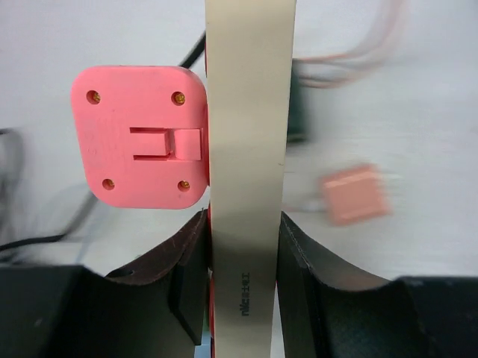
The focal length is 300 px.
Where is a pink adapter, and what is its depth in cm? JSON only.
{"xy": [140, 115], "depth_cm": 11.9}
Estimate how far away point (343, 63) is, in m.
0.26
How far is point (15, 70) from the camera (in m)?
0.41
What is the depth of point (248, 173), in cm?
10.7
